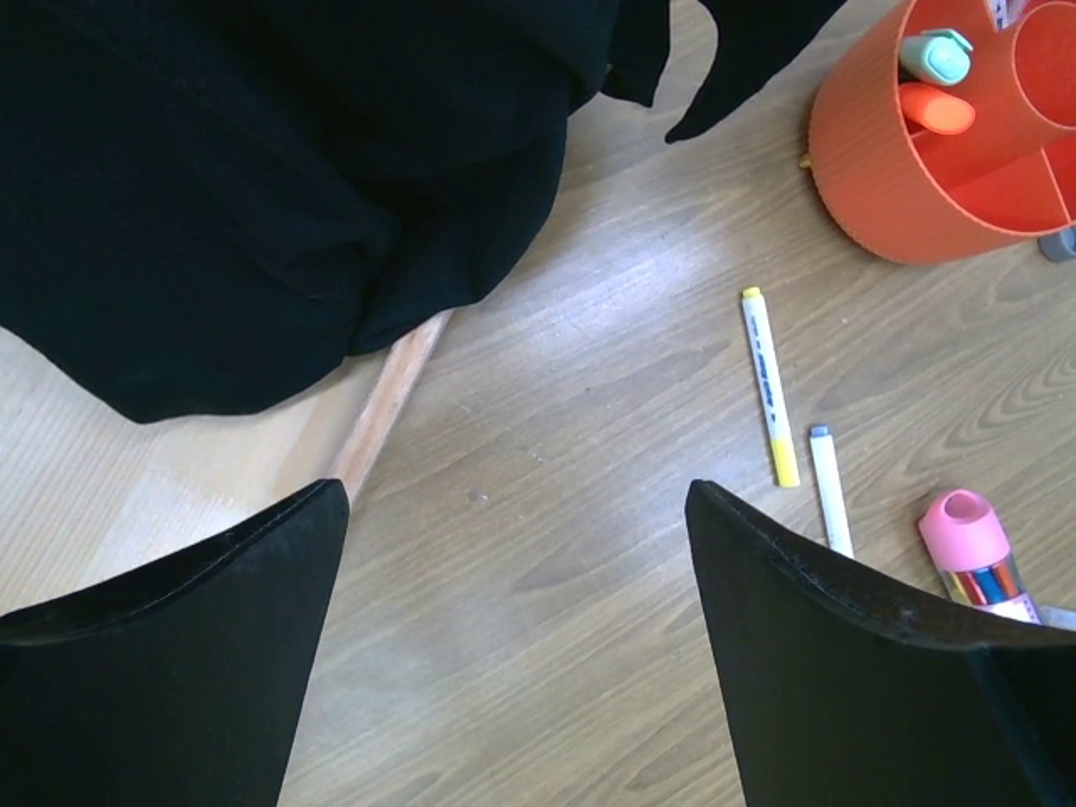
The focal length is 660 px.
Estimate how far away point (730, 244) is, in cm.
40.2
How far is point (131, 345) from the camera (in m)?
0.264
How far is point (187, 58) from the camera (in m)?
0.152
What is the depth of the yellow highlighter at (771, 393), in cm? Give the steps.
Real span ≈ 12.3 cm
Endpoints: (750, 288), (790, 487)
Apparent span = √((790 − 750)² + (487 − 288)²) = 203 px
Distance = focal length × real span ÷ apparent span = 660 × 12.3 ÷ 203 = 40.0 cm
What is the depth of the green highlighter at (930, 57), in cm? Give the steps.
Real span ≈ 3.1 cm
Endpoints: (900, 57), (969, 57)
Apparent span = 969 − 900 = 69 px
Distance = focal length × real span ÷ apparent span = 660 × 3.1 ÷ 69 = 29.7 cm
